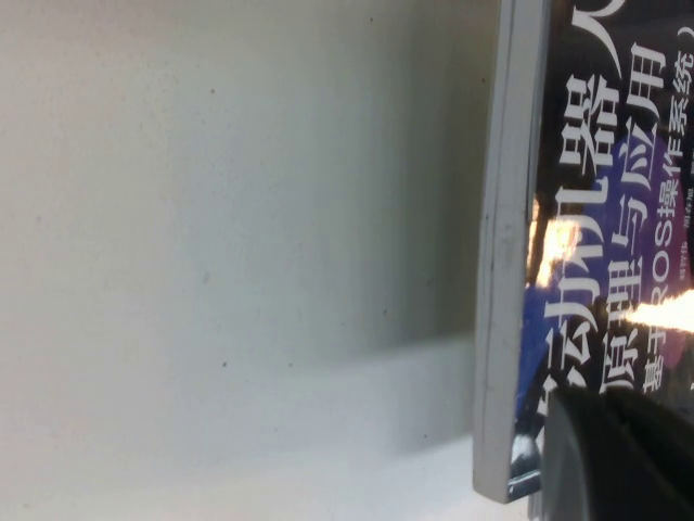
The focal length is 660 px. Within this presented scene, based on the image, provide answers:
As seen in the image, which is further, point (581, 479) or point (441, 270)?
point (441, 270)

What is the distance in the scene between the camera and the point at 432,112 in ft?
0.847

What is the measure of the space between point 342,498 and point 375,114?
0.461 feet

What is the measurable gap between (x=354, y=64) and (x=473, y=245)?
96 mm

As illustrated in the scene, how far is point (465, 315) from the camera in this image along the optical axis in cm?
28.1

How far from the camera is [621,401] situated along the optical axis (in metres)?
0.104

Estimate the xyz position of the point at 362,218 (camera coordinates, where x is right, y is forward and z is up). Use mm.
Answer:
(7, 238, 20)

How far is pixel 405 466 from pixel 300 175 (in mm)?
125

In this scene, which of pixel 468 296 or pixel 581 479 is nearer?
pixel 581 479

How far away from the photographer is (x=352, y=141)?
0.231 m

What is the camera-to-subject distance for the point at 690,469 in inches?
3.37

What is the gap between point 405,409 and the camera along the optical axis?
0.261 metres

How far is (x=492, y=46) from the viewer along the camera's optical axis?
0.277 m

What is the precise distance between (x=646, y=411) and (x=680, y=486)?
0.054 ft

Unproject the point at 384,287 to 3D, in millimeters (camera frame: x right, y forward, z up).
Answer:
(16, 248, -5)

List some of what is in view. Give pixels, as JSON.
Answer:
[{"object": "book", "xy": [607, 272]}]

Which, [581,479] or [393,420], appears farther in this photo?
[393,420]

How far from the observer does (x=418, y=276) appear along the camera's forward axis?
0.853 feet
